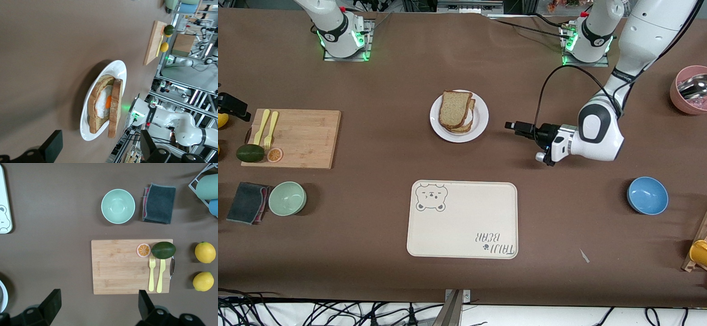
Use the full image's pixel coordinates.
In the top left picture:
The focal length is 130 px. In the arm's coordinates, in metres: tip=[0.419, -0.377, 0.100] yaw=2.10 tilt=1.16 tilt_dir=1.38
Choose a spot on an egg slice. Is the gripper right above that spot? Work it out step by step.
Egg slice: pixel (99, 107)
Going straight down, the gripper lands at: (44, 101)
Offset right in the picture ≈ 0.090 m
Offset up in the picture ≈ -0.098 m
Picture right, in the arm's axes = (cos(yaw), sin(yaw)) = (cos(2.10), sin(2.10)) = (-0.505, 0.863)
Picture up, in the arm's axes = (-sin(yaw), cos(yaw)) = (-0.863, -0.505)
Move = offset right × picture right + offset up × picture up = 0.090 × (-0.505, 0.863) + (-0.098) × (-0.863, -0.505) = (0.039, 0.127) m
Target = tip + move = (0.419, -0.377) + (0.039, 0.127) = (0.458, -0.250) m
Distance to move = √(0.039² + 0.127²) = 0.133 m
Lined up (within 0.02 m)? 0.133 ≥ 0.02, so no
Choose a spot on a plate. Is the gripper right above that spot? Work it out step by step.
Plate: pixel (117, 69)
Going straight down, the gripper lands at: (44, 101)
Offset right in the picture ≈ 0.199 m
Offset up in the picture ≈ -0.062 m (as if seen from straight overhead; perspective puts the point's pixel above the landing spot)
Picture right, in the arm's axes = (cos(yaw), sin(yaw)) = (cos(2.10), sin(2.10)) = (-0.505, 0.863)
Picture up, in the arm's axes = (-sin(yaw), cos(yaw)) = (-0.863, -0.505)
Move = offset right × picture right + offset up × picture up = 0.199 × (-0.505, 0.863) + (-0.062) × (-0.863, -0.505) = (-0.047, 0.203) m
Target = tip + move = (0.419, -0.377) + (-0.047, 0.203) = (0.372, -0.174) m
Distance to move = √((-0.047)² + 0.203²) = 0.208 m
Lined up (within 0.02 m)? 0.208 ≥ 0.02, so no
